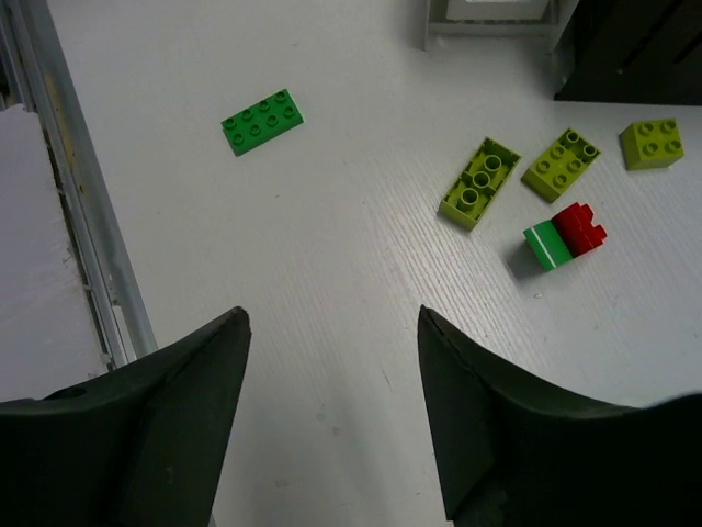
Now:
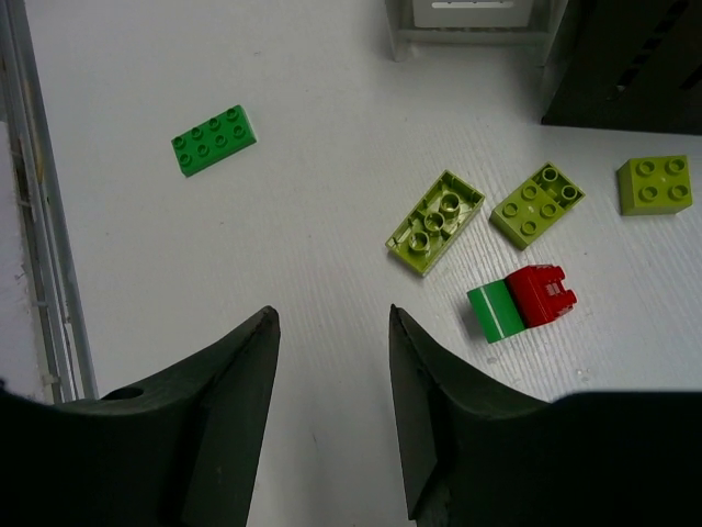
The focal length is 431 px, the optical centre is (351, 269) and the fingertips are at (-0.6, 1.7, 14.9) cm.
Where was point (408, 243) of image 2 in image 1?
[460, 199]
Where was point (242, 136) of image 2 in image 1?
[292, 116]
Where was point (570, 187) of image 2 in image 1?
[590, 146]
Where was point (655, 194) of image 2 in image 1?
[656, 149]
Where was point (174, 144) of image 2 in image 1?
[225, 125]
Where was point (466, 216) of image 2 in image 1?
[506, 175]
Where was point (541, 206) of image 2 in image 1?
[568, 163]
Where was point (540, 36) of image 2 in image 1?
[546, 28]
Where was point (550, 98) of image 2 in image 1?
[563, 77]
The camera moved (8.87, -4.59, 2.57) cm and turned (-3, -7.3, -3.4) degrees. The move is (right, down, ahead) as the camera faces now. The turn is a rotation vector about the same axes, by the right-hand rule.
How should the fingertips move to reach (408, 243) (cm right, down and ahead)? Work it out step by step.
Match in image 1: (460, 199)
Lens distortion: small
Corrected for the turn = (460, 199) rotated by (3, 7.3, 3.4) degrees = (527, 181)
Disparity in x = 527 - 408 = 119 px
Pixels from centre = 527 - 351 = 176 px
Depth = (focal length × move right - pixels from centre × move ahead) / disparity = (431 × 8.87 - 176 × 2.57) / 119 = (3822.97 - 452.32) / 119 = 3370.65 / 119 = 28.3 cm
Right of the camera = (x - centre x) × depth / focal length = (408 - 351) × 28.3 / 431 = 3.7 cm
Down from the camera = (y - centre y) × depth / focal length = (243 - 269) × 28.3 / 431 = -1.7 cm
From the fingertips = (right, down, depth) - fingertips = (3.7, -1.7, 28.3) - (-0.6, 1.7, 14.9) = (4.3, -3.4, 13.4) cm
Between the fingers? no
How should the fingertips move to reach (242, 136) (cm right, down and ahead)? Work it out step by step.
Match in image 1: (292, 116)
Lens distortion: small
Corrected for the turn = (292, 116) rotated by (3, 7.3, 3.4) degrees = (357, 90)
Disparity in x = 357 - 242 = 115 px
Pixels from centre = 357 - 351 = 6 px
Depth = (focal length × move right - pixels from centre × move ahead) / disparity = (431 × 8.87 - 6 × 2.57) / 115 = (3822.97 - 15.42) / 115 = 3807.55 / 115 = 33.1 cm
Right of the camera = (x - centre x) × depth / focal length = (242 - 351) × 33.1 / 431 = -8.4 cm
Down from the camera = (y - centre y) × depth / focal length = (136 - 269) × 33.1 / 431 = -10.2 cm
From the fingertips = (right, down, depth) - fingertips = (-8.4, -10.2, 33.1) - (-0.6, 1.7, 14.9) = (-7.8, -11.9, 18.2) cm
Between the fingers? no
